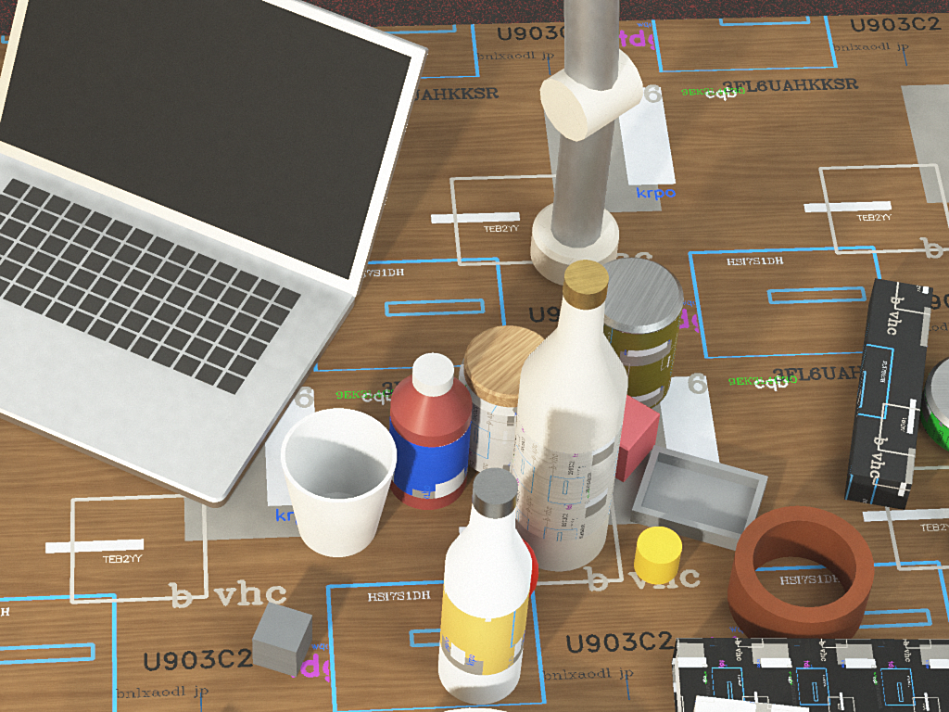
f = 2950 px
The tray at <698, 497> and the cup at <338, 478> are one foot apart.
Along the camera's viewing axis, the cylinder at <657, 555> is seven feet out.
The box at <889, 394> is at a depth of seven feet.
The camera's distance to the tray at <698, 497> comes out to seven feet.
